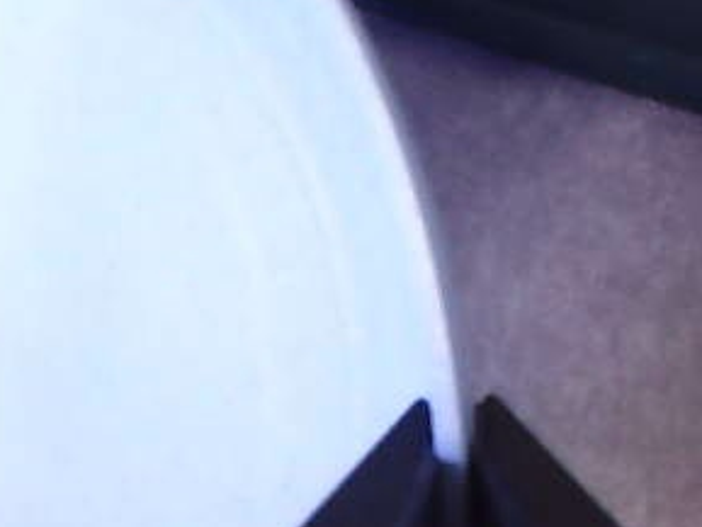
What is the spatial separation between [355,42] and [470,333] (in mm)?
182

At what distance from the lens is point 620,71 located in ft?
0.915

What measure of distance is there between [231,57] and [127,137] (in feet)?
0.087

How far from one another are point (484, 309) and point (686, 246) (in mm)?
56

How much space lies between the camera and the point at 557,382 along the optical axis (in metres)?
0.277

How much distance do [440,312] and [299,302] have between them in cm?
4.2

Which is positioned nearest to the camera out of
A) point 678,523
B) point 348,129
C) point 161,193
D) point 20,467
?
point 348,129

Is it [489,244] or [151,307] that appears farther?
[489,244]

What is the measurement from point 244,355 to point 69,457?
4.1 centimetres

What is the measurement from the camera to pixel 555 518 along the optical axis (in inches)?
3.62

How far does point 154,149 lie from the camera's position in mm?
169

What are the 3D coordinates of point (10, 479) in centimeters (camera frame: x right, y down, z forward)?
(-5.6, 3.6, 19.3)

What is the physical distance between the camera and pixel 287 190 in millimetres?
153

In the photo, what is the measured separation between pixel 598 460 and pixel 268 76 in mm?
158

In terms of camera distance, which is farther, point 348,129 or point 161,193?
point 161,193

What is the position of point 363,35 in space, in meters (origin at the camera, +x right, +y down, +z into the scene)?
(0.001, -0.025, 0.118)

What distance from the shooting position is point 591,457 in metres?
0.270

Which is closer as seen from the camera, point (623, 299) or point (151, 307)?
point (151, 307)

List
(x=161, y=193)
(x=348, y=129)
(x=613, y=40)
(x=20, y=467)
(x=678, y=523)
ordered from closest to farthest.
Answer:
(x=348, y=129) → (x=161, y=193) → (x=20, y=467) → (x=678, y=523) → (x=613, y=40)

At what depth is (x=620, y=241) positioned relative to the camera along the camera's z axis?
276 mm

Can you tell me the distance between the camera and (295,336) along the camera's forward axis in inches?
6.19

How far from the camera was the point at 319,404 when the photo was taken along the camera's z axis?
0.510ft

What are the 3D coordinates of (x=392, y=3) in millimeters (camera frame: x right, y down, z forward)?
(12, -76, 313)
